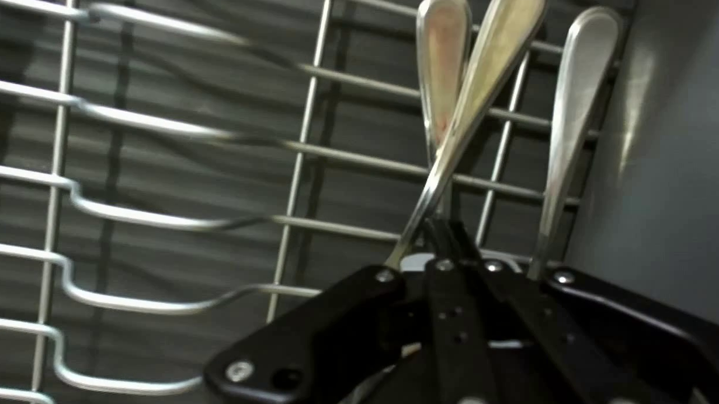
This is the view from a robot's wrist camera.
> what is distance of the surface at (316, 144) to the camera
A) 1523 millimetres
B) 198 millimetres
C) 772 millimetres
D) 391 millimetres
B)
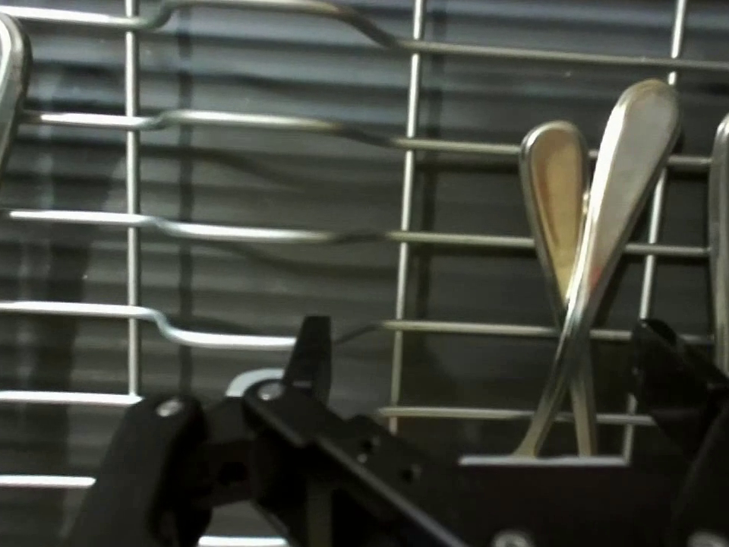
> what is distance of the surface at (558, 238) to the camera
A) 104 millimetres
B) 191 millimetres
B)
